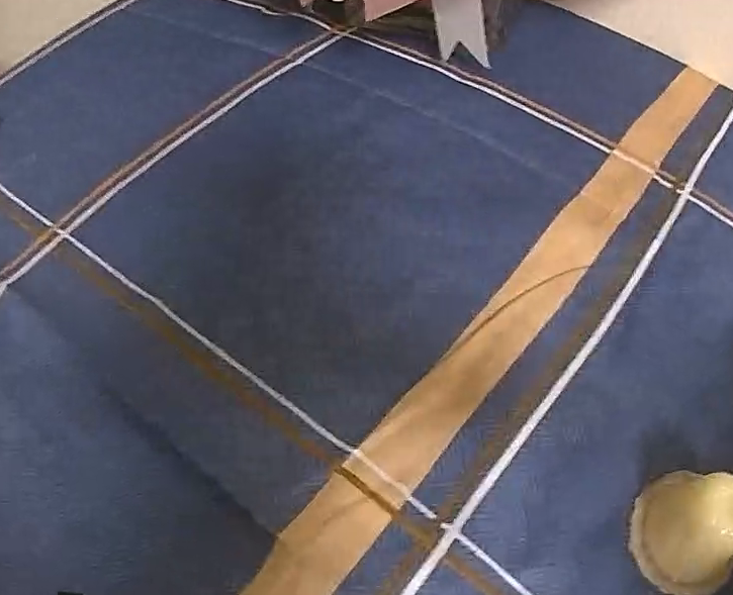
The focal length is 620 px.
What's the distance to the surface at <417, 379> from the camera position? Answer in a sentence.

The depth of the surface at <417, 379> is 232 mm.

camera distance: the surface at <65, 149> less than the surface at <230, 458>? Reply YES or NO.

NO

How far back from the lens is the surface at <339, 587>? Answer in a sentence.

As far as I can tell, the surface at <339, 587> is 185 mm from the camera.

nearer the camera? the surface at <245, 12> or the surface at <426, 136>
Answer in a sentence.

Out of the surface at <245, 12> and the surface at <426, 136>, closest to the camera is the surface at <426, 136>.

